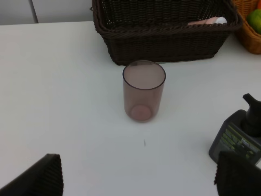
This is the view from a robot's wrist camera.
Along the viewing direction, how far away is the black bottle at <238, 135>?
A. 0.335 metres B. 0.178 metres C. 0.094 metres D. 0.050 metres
A.

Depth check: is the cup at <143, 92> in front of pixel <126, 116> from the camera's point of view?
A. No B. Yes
B.

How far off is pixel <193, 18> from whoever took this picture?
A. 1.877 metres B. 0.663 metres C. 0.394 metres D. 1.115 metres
B.

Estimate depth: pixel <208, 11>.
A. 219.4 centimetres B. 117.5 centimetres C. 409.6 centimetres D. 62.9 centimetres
D.

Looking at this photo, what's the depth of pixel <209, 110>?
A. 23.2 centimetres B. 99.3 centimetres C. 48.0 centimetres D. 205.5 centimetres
C.

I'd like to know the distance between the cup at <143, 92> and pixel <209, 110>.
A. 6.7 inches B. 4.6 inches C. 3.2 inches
A.

